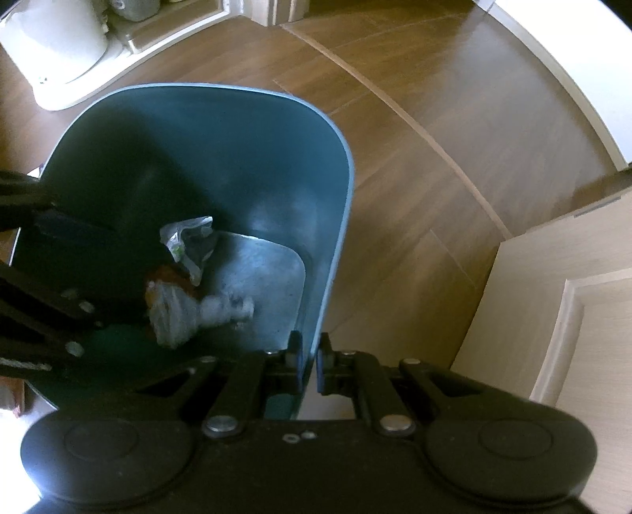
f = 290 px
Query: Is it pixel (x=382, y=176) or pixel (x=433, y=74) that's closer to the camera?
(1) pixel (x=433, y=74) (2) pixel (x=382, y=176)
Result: (2) pixel (x=382, y=176)
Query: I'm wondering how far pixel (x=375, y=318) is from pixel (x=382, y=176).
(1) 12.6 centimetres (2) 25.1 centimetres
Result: (2) 25.1 centimetres
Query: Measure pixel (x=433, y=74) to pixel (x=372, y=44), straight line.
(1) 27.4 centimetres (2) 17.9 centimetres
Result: (2) 17.9 centimetres
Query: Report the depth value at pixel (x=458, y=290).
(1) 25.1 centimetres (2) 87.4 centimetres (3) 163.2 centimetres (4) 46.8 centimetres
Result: (4) 46.8 centimetres
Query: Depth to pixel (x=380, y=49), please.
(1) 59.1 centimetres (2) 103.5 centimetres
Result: (1) 59.1 centimetres
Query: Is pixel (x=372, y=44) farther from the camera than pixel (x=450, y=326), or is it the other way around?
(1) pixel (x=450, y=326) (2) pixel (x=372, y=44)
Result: (2) pixel (x=372, y=44)
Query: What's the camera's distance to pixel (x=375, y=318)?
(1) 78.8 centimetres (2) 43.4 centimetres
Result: (2) 43.4 centimetres
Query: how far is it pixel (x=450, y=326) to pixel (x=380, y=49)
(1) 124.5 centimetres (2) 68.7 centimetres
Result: (2) 68.7 centimetres
